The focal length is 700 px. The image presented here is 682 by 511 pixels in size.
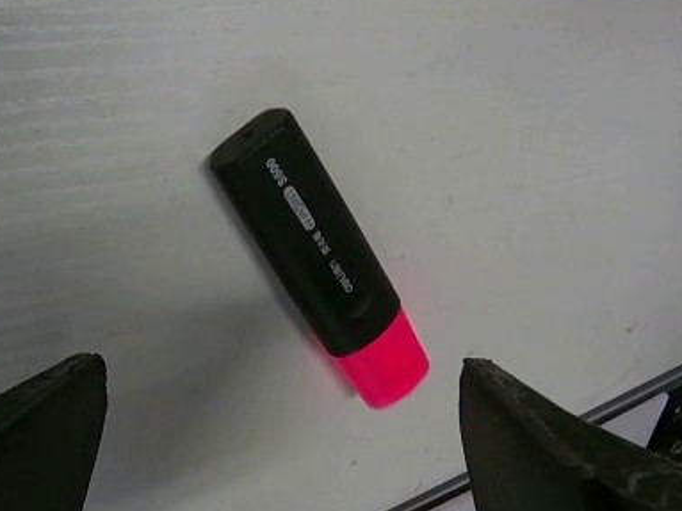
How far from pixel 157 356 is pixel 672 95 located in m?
0.21

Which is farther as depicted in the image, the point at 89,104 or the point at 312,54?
the point at 312,54

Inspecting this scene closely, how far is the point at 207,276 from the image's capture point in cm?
18.2

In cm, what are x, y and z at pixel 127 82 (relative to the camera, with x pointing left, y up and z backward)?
(4.6, 3.7, -15.0)

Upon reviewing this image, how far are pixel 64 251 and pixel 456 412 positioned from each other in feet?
0.57

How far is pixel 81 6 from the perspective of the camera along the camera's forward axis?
0.14 meters

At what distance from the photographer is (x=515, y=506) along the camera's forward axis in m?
0.11

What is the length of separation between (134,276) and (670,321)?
0.28 m

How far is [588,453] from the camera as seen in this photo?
0.09 m

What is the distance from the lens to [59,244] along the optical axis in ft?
0.51

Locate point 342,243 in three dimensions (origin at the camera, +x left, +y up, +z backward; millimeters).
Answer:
(0, 3, -185)

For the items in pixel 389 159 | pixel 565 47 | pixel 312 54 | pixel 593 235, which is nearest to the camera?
pixel 312 54

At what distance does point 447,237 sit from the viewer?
230mm

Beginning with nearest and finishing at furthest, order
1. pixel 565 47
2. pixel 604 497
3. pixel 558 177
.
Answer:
1. pixel 604 497
2. pixel 565 47
3. pixel 558 177

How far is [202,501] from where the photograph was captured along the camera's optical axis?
215 mm

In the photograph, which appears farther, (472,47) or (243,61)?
(472,47)

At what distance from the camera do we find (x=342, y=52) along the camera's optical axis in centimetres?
17.8

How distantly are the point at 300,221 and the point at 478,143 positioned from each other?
7.4 cm

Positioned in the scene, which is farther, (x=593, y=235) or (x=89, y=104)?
(x=593, y=235)

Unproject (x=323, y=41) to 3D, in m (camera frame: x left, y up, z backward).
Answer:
(0.005, 0.052, -0.174)

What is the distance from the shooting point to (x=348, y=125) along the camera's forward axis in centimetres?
18.9

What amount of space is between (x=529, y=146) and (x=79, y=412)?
0.549 feet
